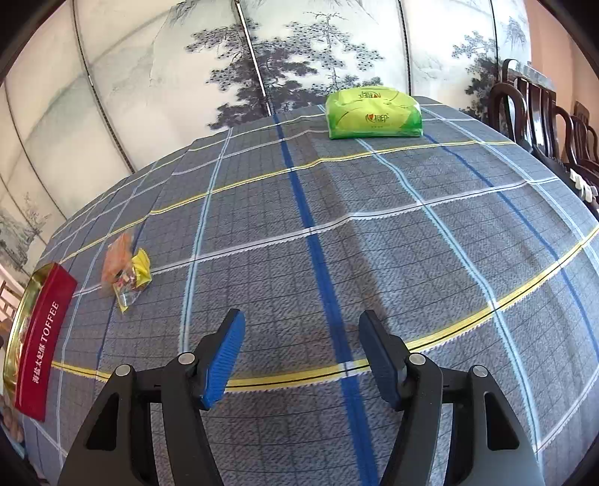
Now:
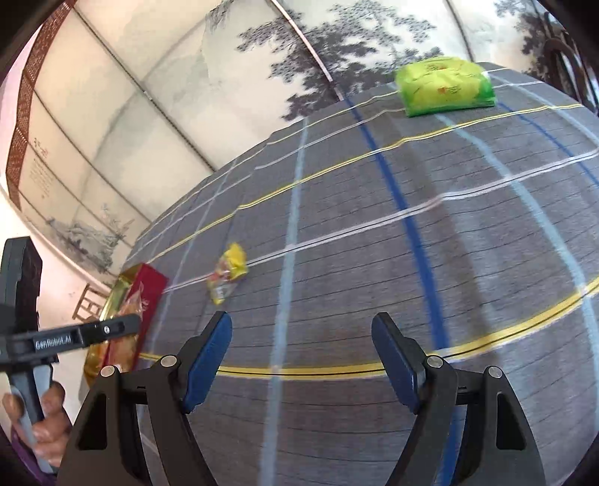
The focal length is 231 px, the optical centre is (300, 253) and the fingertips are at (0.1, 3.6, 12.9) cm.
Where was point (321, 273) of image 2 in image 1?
[224, 285]
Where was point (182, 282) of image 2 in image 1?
[91, 286]
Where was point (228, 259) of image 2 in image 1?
[134, 265]
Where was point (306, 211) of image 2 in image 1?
[214, 221]
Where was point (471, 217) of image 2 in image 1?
[378, 237]
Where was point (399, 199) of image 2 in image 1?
[307, 216]
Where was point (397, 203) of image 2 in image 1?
[304, 220]
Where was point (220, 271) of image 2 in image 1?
[126, 277]
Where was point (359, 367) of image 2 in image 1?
[261, 380]
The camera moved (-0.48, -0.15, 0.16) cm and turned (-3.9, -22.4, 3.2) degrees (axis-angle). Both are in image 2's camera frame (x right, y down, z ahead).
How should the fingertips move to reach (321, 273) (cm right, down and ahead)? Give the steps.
Same point in image 1: (224, 285)
Lens distortion: small
Corrected for the turn = (224, 285) rotated by (3.9, 22.4, -3.2) degrees = (318, 269)
Parallax in y = 269 - 273 = -4 px, too small to triangulate
Depth: about 17.2 cm
Right of the camera = (x - centre x) * depth / focal length = (321 - 300) * 17.2 / 231 = 1.6 cm
Down from the camera = (y - centre y) * depth / focal length = (273 - 253) * 17.2 / 231 = 1.5 cm
From the fingertips = (right, down, depth) - fingertips = (1.6, 1.5, 17.2) - (0.1, 3.6, 12.9) = (1.5, -2.1, 4.3) cm
Would closing now pinch that exact spot? no
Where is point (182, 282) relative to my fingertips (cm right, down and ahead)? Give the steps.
Same point in image 1: (91, 286)
Lens distortion: too large to triangulate
Depth: about 29.0 cm
Right of the camera: about -16.4 cm
Down from the camera: about 4.0 cm
From the fingertips = (right, down, depth) - fingertips = (-16.4, 4.0, 29.0) - (0.1, 3.6, 12.9) = (-16.5, 0.4, 16.1) cm
Would closing now pinch that exact spot? no
